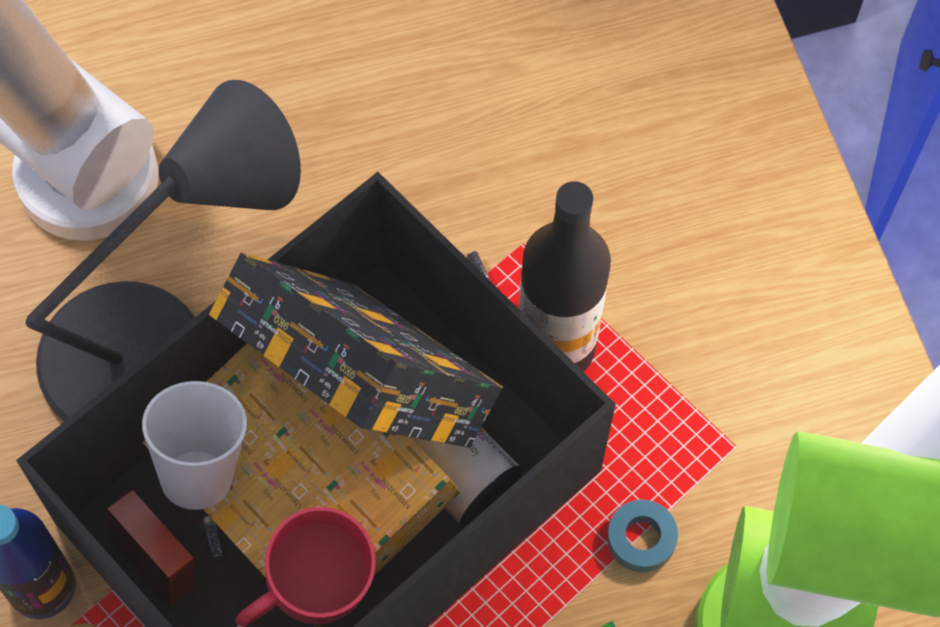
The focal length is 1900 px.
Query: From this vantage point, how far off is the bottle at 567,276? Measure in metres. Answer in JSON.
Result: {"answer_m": 1.60}
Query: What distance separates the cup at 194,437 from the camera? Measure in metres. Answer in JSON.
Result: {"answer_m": 1.63}
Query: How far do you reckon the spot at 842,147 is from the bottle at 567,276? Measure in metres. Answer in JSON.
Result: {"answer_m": 1.47}
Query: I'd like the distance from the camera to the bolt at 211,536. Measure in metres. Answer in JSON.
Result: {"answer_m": 1.70}
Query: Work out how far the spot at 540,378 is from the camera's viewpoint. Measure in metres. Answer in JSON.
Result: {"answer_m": 1.69}
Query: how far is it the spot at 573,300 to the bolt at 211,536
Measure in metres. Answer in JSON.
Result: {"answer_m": 0.39}
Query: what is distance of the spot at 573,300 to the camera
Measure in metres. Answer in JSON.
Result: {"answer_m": 1.62}
